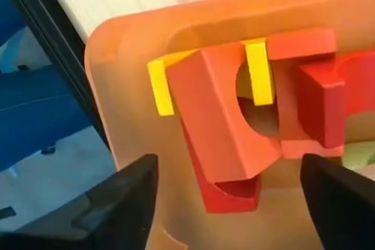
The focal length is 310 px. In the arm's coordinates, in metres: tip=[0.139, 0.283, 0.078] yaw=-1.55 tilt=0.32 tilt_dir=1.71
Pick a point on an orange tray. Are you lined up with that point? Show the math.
Orange tray: at (130, 49)
Spot straight below the gripper: (252, 125)
Gap right in the picture ≈ -0.060 m
Gap up in the picture ≈ 0.029 m
Picture right, in the arm's axes = (cos(yaw), sin(yaw)) = (cos(-1.55), sin(-1.55)) = (0.021, -1.000)
Picture up, in the arm's axes = (-sin(yaw), cos(yaw)) = (1.000, 0.021)
Move = gap right * picture right + gap up * picture up = -0.060 * (0.021, -1.000) + 0.029 * (1.000, 0.021) = (0.028, 0.061) m
Target = tip + move = (0.139, 0.283) + (0.028, 0.061) = (0.167, 0.344) m
Distance to move = sqrt(0.028^2 + 0.061^2) = 0.067 m
Lined up (within 0.02 m)? 0.067 >= 0.02, so no
